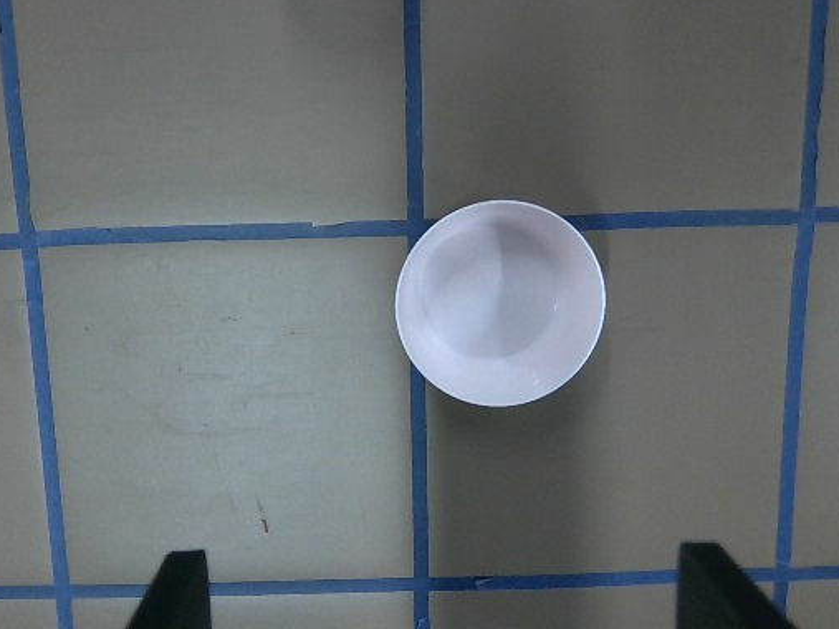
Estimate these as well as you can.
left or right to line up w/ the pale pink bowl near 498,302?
Hmm, right.
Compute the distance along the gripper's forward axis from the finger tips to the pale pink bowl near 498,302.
Looks like 12.6 inches.
